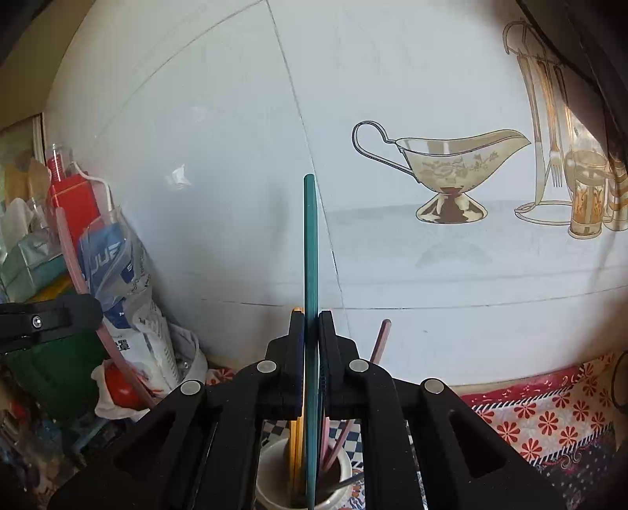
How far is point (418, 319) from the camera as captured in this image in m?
0.203

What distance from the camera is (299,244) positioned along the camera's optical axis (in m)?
0.211

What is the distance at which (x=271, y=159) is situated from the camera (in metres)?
0.180

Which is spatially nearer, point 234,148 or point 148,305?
point 234,148

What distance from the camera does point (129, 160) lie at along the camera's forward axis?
23.6 centimetres

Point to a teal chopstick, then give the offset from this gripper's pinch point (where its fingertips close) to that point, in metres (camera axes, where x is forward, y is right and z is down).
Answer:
(311, 243), offset (0.002, 0.001, -0.045)

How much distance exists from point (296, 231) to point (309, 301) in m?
0.093

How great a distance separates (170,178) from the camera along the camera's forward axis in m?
0.225

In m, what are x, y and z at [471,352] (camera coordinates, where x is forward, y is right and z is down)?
(0.197, 0.172, 0.097)

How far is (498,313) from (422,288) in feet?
0.279

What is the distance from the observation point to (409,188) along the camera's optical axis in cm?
15.5

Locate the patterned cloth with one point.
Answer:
(550, 408)

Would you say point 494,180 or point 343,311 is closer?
point 494,180

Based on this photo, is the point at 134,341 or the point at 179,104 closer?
the point at 179,104

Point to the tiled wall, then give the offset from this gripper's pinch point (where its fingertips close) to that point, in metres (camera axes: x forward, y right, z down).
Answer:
(236, 157), offset (0.060, -0.062, -0.124)

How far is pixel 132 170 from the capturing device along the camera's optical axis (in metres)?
0.242

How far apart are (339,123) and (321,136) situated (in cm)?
1.7

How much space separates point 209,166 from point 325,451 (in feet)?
0.928

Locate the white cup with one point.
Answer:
(271, 475)

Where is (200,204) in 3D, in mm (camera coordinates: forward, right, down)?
(229, -110, -56)

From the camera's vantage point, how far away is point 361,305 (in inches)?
8.60
